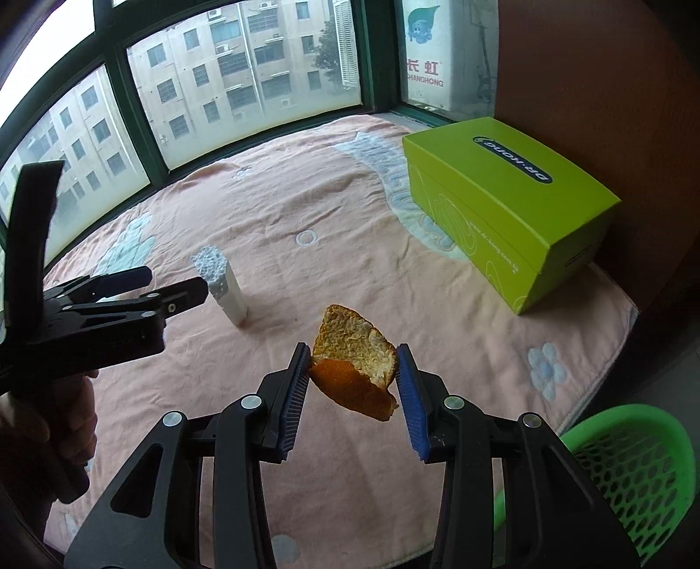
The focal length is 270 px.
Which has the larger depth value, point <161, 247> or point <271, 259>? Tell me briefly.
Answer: Point <161, 247> is the farther one.
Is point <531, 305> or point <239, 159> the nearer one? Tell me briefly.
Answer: Point <531, 305>.
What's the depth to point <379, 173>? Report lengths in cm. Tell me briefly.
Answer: Roughly 39.0 cm.
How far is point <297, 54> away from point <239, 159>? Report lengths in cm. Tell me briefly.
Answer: About 31.7 cm apart.
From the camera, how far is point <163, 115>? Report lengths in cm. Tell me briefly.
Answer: Somewhere near 42.9 cm.
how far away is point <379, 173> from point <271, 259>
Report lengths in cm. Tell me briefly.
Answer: My estimate is 21.7 cm.
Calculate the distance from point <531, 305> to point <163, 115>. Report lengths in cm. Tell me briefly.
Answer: I get 77.3 cm.
